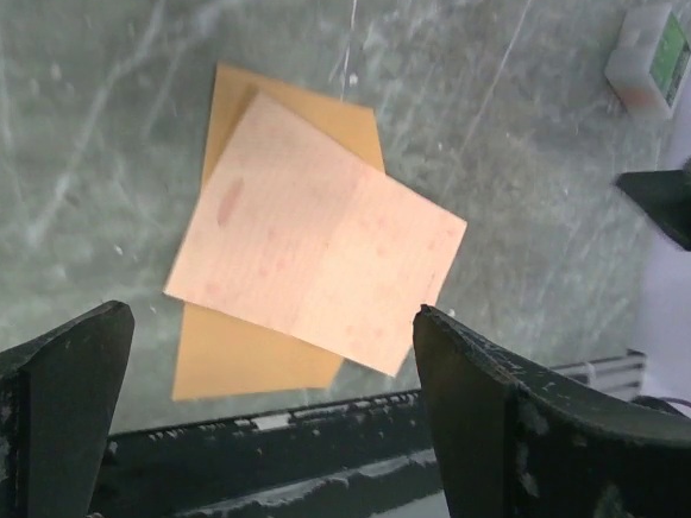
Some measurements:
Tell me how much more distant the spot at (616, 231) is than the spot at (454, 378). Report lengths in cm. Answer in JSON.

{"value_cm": 59.2}

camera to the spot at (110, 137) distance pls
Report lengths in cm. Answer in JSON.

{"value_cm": 27.7}

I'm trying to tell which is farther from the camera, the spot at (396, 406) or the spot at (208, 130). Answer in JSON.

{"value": "spot at (396, 406)"}

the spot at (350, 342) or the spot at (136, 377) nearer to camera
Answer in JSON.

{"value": "spot at (136, 377)"}

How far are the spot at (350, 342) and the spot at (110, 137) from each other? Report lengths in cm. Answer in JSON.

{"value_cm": 24.0}

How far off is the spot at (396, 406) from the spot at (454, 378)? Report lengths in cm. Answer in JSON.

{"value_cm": 38.3}

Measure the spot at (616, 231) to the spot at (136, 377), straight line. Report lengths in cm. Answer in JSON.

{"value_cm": 63.3}

